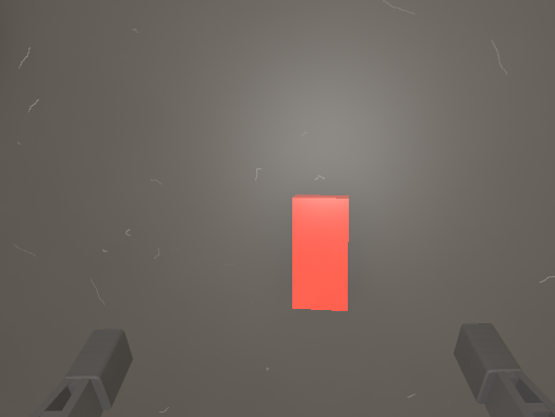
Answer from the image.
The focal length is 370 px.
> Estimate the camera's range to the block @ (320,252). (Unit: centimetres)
Roughly 19.6 centimetres
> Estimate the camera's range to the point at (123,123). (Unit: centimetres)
Roughly 22.3 centimetres
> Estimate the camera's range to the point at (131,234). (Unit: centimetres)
Roughly 23.2 centimetres
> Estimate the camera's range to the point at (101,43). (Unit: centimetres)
Roughly 21.8 centimetres
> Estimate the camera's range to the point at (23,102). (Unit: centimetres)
Roughly 23.3 centimetres
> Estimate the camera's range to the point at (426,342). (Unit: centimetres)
Roughly 20.7 centimetres
